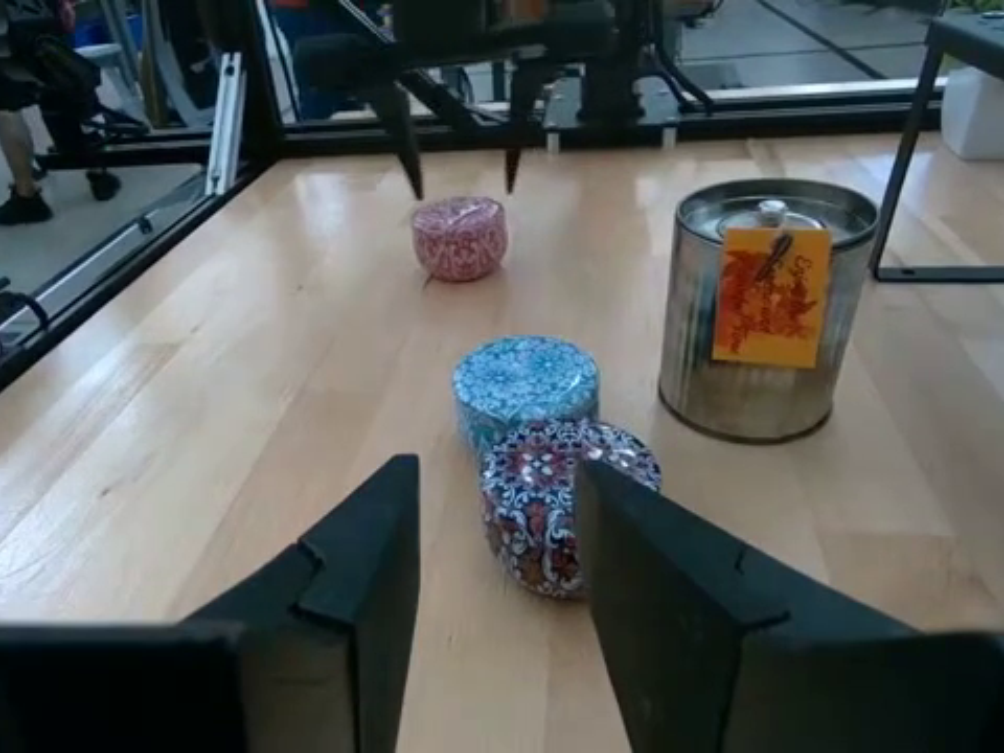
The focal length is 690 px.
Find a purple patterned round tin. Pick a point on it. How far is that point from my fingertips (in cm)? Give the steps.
Where the fingertips would meet: at (511, 492), depth ≈ 10.9 cm
Purple patterned round tin: at (530, 463), depth ≈ 23.7 cm
Ahead = object depth − fingertip depth = 23.7 − 10.9 = 12.8 cm
Right of the fingertips ≈ 1.9 cm
Down from the fingertips ≈ 1.2 cm
Total distance = √(ahead² + right² + down²) = √(12.8² + 1.9² + 1.2²) = 13.0 cm
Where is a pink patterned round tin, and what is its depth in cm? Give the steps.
Location: (459, 229)
Opposite edges: (415, 239), (507, 239)
Size in pixels = 507 − 415 = 92 px
Actual size ≈ 5.9 cm
Distance = focal length × actual size ÷ size in pixels = 690 × 5.9 ÷ 92 = 44.3 cm
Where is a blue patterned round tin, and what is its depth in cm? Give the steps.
Location: (523, 379)
Opposite edges: (456, 408), (593, 362)
Size in pixels = √((593 − 456)² + (408 − 362)²) = 145 px
Actual size ≈ 6.1 cm
Distance = focal length × actual size ÷ size in pixels = 690 × 6.1 ÷ 145 = 29.0 cm
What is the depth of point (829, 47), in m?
3.434
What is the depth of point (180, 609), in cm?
25.1
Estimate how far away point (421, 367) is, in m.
0.370
